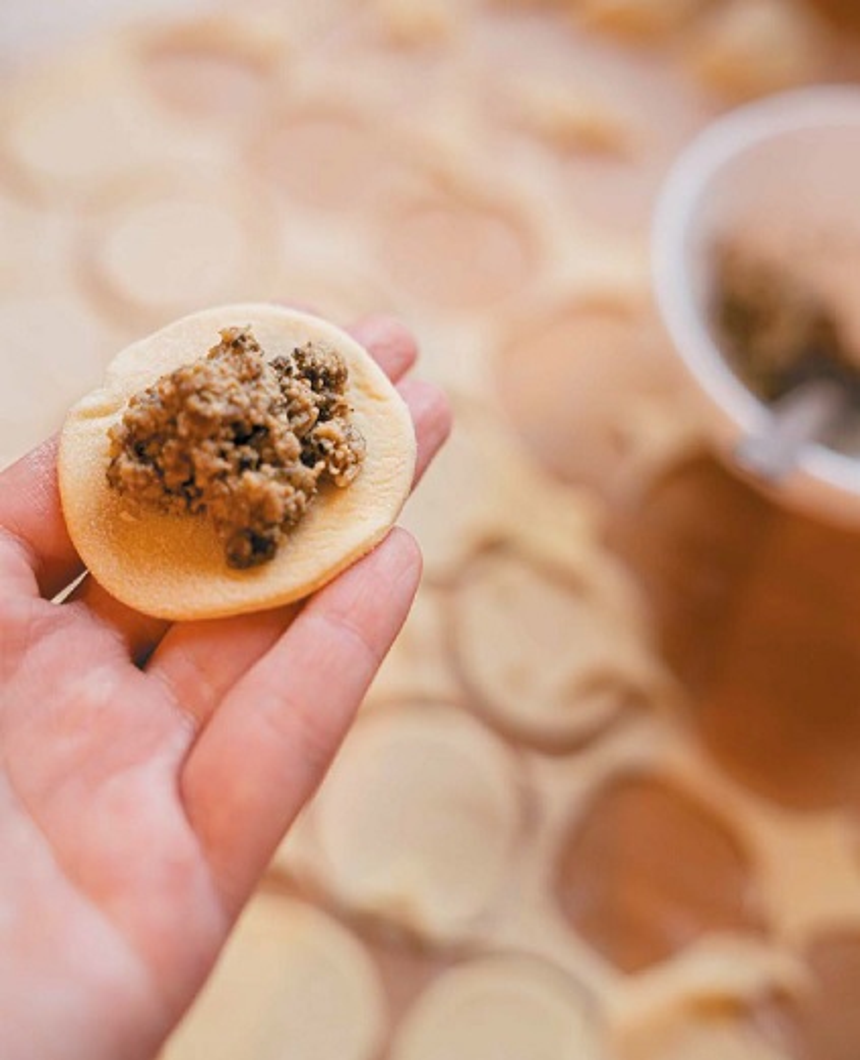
The spot at column 653, row 908 is more remote from the camera than the filling mound on dough at column 238, row 442 by 0.062 meters.
The depth of the cut dough round at column 190, row 542 is 0.329 meters.
The estimated distance from the cut dough round at column 190, row 542 to the filling mound on dough at column 238, row 442 is 0.022 meters.
Looking through the camera, the spot at column 393, row 574 is about 0.326 meters away.
